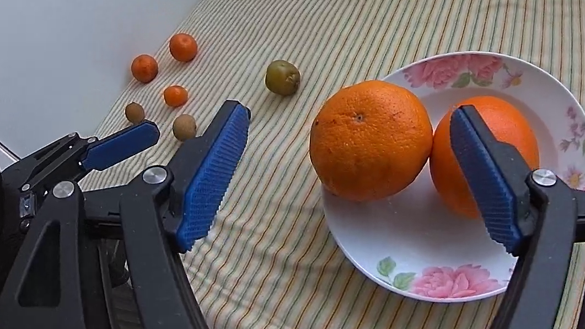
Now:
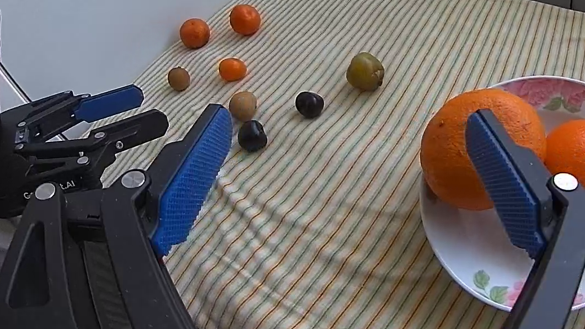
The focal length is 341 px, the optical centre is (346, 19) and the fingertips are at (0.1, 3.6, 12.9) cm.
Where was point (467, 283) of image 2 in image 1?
[370, 271]
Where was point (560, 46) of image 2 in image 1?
[478, 16]
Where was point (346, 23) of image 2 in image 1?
[269, 33]
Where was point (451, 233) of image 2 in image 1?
[356, 224]
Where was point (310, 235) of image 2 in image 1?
[246, 235]
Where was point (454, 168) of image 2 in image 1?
[327, 164]
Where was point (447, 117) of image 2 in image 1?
[321, 116]
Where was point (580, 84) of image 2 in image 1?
[488, 55]
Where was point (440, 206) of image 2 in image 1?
[340, 200]
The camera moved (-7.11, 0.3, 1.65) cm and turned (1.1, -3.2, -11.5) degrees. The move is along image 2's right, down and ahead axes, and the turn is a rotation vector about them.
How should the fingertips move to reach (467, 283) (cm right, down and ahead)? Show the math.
Match in image 1: (370, 271)
Lens distortion: too large to triangulate
Depth ≈ 13.1 cm
Right of the camera ≈ 6.4 cm
Down from the camera ≈ 13.9 cm
From the fingertips = (right, down, depth) - fingertips = (6.4, 13.9, 13.1) - (0.1, 3.6, 12.9) = (6.3, 10.3, 0.2) cm
Would closing now pinch that exact spot? no
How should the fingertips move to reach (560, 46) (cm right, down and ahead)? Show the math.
Match in image 1: (478, 16)
Lens distortion: too large to triangulate
Depth ≈ 29.0 cm
Right of the camera ≈ 21.3 cm
Down from the camera ≈ 2.7 cm
From the fingertips = (right, down, depth) - fingertips = (21.3, 2.7, 29.0) - (0.1, 3.6, 12.9) = (21.2, -0.9, 16.1) cm
Would closing now pinch that exact spot? no
